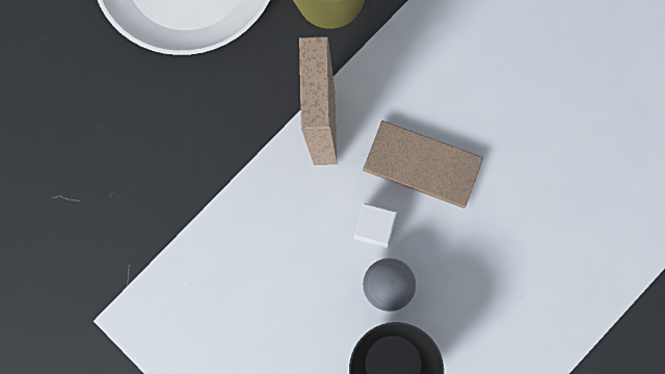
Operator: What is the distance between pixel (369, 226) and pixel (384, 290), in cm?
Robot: 5.0 cm
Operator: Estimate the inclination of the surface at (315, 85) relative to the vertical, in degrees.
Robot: 90°
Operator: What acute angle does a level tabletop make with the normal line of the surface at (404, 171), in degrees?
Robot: 90°
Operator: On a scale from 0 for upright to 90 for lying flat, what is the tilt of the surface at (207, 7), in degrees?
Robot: 90°
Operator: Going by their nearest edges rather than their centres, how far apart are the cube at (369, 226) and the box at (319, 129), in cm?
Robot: 4.0 cm
